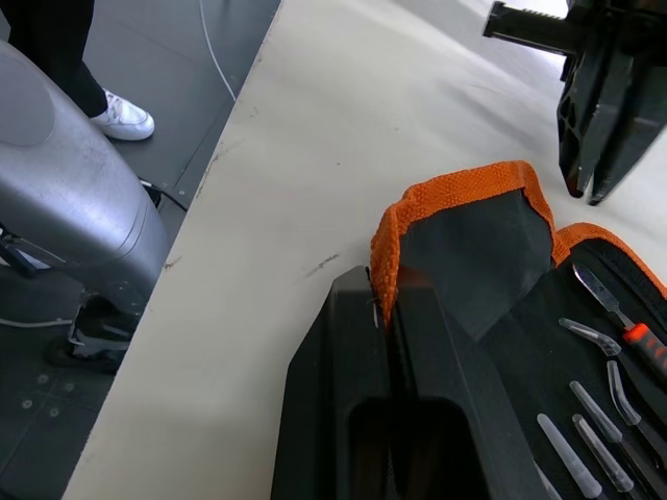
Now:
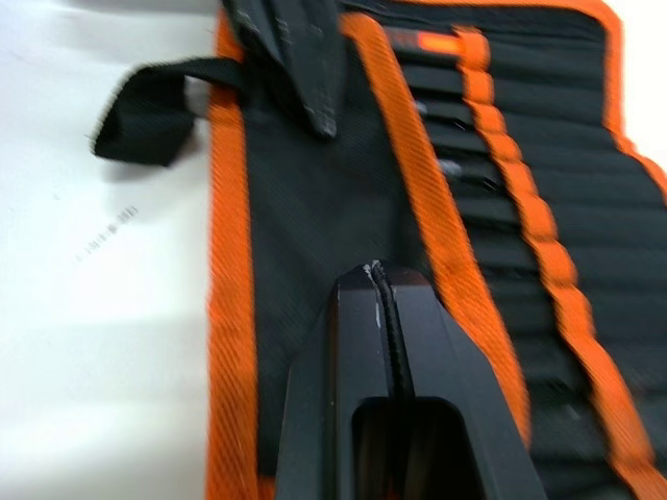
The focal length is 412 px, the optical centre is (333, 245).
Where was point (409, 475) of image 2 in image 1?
on the gripper
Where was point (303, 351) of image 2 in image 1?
on the gripper
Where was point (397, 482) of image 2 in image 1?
on the gripper
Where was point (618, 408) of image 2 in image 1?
out of view
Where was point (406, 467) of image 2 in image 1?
on the gripper
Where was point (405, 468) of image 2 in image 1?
on the gripper
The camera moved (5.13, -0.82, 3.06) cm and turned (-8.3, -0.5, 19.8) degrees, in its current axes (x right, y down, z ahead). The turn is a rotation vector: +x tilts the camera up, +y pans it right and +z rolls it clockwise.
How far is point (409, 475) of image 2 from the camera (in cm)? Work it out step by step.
Match in image 1: it moves with the camera, so can't triangulate
Depth by eye: about 6.4 cm
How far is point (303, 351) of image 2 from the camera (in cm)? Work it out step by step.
Match in image 1: it moves with the camera, so can't triangulate
Depth by eye: about 6.9 cm
